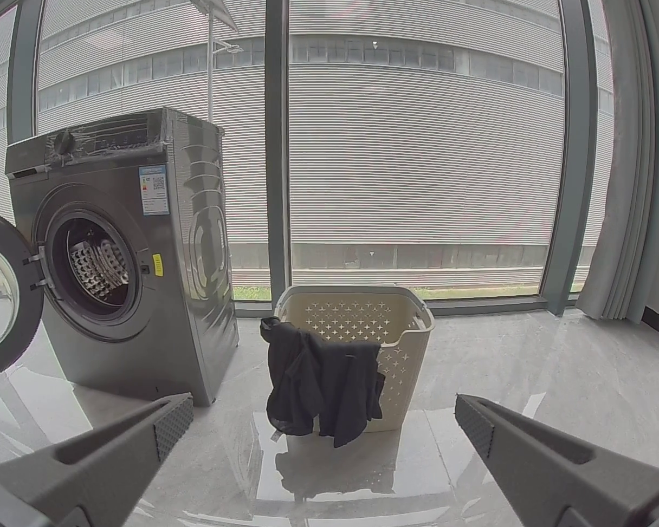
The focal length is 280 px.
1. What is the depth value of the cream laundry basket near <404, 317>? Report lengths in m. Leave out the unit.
0.828
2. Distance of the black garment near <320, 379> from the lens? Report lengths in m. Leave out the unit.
0.600
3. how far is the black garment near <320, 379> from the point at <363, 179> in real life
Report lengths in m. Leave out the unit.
0.875
